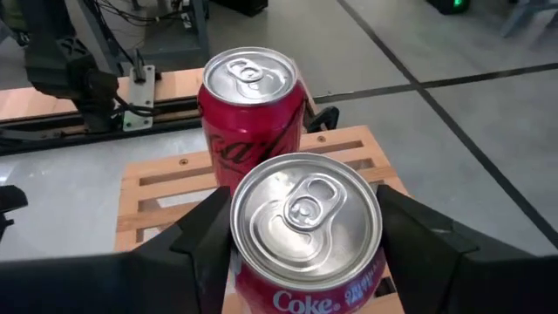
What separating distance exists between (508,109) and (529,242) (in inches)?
36.49

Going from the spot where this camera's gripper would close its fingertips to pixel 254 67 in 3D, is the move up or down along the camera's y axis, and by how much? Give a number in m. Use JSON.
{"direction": "up", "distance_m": 0.068}

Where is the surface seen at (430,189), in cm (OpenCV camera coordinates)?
(70.3, 15.2, 130.1)

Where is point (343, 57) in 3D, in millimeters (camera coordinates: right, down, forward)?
(465, -713, 2021)

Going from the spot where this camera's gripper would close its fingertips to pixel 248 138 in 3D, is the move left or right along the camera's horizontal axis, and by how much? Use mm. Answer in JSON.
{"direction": "left", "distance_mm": 26}

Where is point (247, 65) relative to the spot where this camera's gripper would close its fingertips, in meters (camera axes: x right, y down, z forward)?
(-0.028, -0.070, 0.050)

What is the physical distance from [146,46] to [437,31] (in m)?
2.22

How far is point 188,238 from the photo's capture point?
0.07m

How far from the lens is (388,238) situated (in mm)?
94

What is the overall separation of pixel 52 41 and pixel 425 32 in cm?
257.7

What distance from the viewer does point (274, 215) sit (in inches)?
3.85

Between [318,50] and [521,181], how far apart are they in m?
1.45

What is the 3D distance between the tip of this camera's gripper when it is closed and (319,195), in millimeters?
10

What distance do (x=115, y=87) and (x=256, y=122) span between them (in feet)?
1.31

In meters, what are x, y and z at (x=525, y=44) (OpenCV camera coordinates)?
(1.950, -0.888, 2.212)

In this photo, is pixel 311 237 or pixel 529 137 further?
pixel 529 137

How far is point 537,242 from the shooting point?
1.15m

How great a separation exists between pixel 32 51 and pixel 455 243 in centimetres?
51.5

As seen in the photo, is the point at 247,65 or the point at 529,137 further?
the point at 529,137

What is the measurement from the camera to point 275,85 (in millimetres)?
152

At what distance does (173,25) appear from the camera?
1.89m

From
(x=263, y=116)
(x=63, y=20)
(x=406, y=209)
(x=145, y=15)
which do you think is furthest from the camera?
(x=145, y=15)

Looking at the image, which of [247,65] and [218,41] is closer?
[247,65]

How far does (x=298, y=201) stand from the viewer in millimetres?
100

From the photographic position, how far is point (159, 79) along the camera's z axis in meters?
0.62

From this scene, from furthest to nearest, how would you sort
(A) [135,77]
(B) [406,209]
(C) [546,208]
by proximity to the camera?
(C) [546,208]
(A) [135,77]
(B) [406,209]

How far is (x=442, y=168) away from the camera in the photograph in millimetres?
1383
